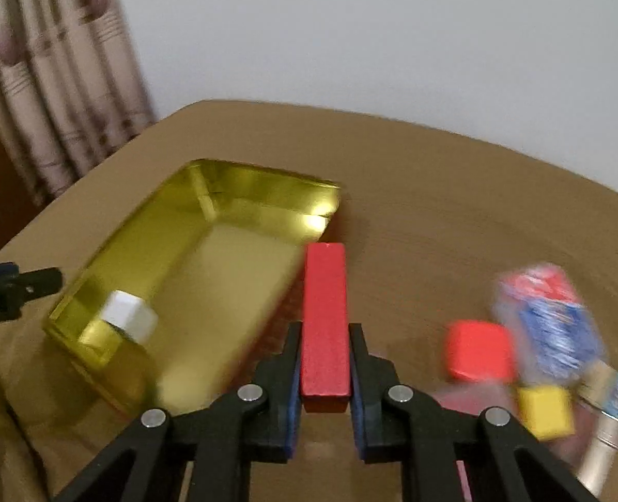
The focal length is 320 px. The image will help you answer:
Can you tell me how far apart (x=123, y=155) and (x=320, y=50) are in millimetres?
424

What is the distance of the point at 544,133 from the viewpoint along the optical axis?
319 millimetres

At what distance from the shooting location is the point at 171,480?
5.7 centimetres

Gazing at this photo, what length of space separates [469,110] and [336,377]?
423mm

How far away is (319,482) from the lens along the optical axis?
6.55 inches

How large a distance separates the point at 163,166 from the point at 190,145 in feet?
0.209

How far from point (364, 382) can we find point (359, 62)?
467 mm

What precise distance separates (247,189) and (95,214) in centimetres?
28.2

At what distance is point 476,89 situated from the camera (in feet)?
1.121

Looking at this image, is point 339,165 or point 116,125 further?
point 116,125

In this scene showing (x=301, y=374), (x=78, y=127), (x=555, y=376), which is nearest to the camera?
(x=301, y=374)

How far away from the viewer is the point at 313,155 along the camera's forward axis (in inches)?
15.91

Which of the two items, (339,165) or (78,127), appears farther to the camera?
(78,127)

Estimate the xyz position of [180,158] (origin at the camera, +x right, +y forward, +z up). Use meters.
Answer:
(-0.211, 0.471, 0.149)

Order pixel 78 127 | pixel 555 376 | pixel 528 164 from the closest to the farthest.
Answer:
pixel 555 376
pixel 528 164
pixel 78 127

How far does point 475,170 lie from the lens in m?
0.344

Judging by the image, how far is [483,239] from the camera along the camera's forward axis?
28.7cm

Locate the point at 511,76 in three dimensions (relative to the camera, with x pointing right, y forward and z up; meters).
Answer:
(0.256, 0.295, 0.222)

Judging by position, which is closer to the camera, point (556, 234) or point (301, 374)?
point (301, 374)

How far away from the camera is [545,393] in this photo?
13.5 cm

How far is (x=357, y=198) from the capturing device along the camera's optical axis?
13.44 inches

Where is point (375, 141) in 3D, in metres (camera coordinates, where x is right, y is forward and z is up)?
(0.091, 0.412, 0.151)

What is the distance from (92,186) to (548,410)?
0.668 m
